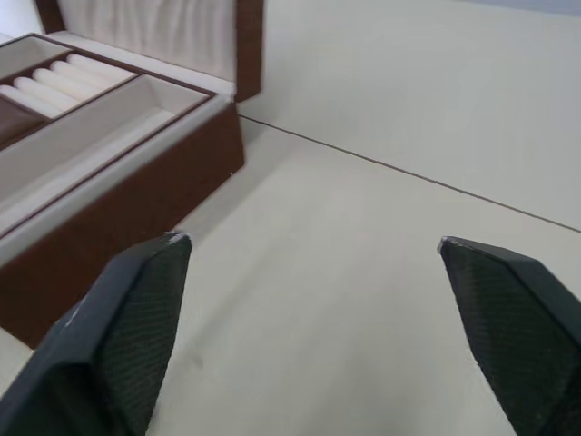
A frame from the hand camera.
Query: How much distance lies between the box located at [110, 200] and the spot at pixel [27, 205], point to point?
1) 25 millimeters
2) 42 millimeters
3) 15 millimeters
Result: 2
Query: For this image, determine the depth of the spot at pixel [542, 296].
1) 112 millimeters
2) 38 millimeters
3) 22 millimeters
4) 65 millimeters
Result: 4
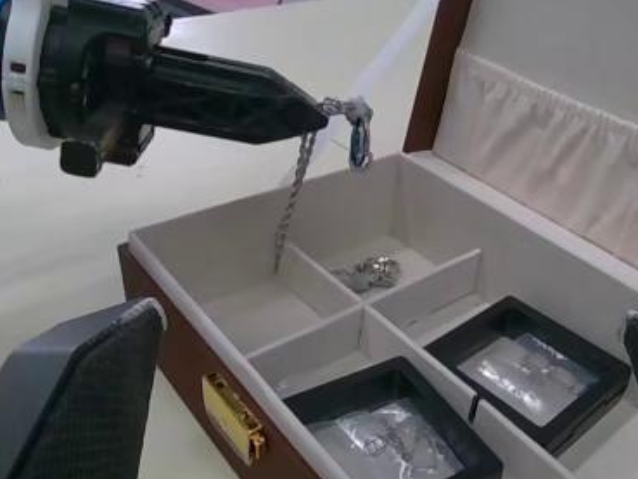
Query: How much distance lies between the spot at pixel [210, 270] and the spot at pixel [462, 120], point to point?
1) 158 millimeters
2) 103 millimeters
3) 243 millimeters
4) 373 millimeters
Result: 1
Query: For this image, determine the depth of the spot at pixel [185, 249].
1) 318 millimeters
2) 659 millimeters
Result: 1
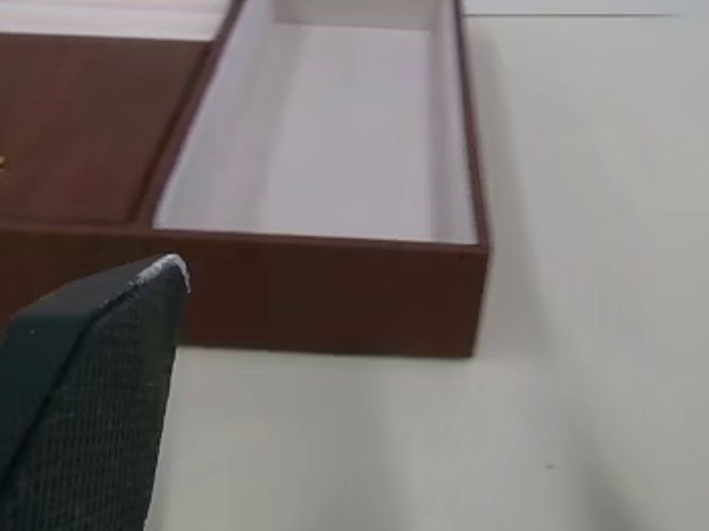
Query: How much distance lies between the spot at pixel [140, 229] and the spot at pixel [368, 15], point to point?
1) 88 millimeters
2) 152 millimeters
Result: 2
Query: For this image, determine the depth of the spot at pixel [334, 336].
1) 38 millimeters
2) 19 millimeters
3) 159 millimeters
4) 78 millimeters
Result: 3
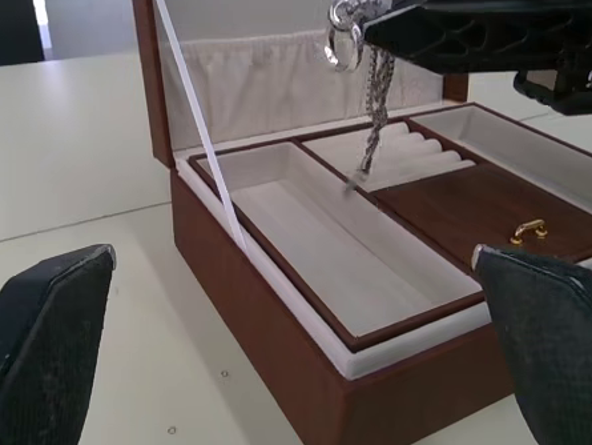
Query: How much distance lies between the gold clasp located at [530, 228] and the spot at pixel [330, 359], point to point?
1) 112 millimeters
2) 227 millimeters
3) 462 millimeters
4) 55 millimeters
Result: 1
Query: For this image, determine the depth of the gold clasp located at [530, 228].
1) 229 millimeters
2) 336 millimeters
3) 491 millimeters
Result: 1
